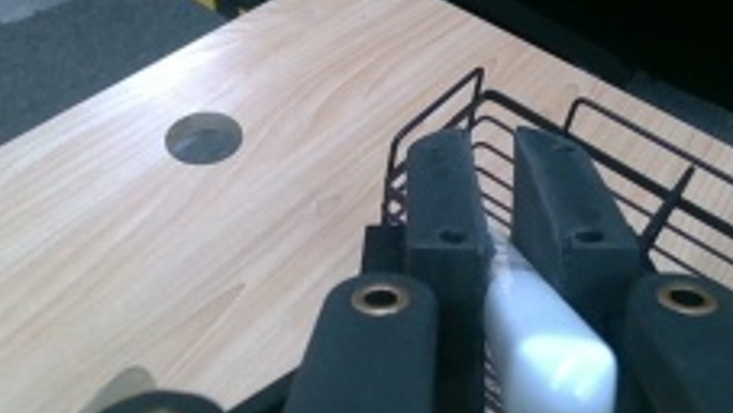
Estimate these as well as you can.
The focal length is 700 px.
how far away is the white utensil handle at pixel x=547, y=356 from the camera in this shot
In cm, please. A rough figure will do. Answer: Measured from the camera, the white utensil handle at pixel x=547, y=356 is 7cm away.
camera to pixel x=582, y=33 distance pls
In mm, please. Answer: The range from the camera to pixel x=582, y=33 is 1441mm.
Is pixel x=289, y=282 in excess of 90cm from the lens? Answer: no
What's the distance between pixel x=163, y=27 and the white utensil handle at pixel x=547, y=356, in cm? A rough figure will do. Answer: The Euclidean distance from pixel x=163, y=27 to the white utensil handle at pixel x=547, y=356 measures 156cm.
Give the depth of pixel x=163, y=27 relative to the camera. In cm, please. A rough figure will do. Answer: The distance between the lens and pixel x=163, y=27 is 151cm.
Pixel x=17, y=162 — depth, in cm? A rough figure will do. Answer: Pixel x=17, y=162 sits 45cm from the camera.
